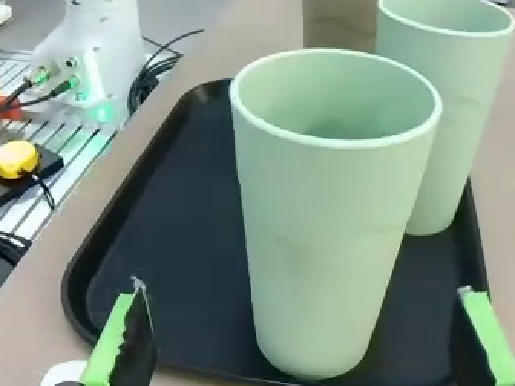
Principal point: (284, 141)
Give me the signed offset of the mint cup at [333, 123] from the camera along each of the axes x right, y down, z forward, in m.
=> [0.023, -0.013, 0.273]
